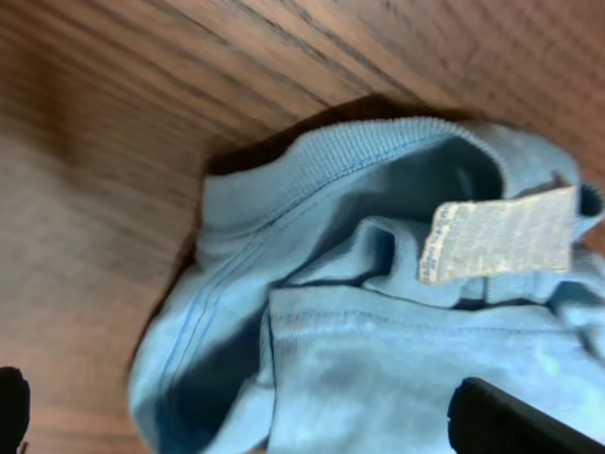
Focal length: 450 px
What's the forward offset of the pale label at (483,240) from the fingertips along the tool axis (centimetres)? 4 centimetres
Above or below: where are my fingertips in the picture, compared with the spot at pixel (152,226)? below
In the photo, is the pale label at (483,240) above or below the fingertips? above
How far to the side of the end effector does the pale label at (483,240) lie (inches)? 3 inches to the right
